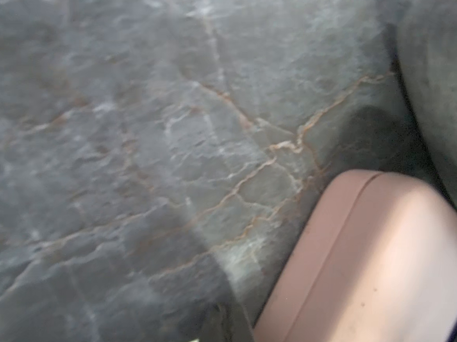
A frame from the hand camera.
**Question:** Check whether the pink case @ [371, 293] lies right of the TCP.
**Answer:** Yes

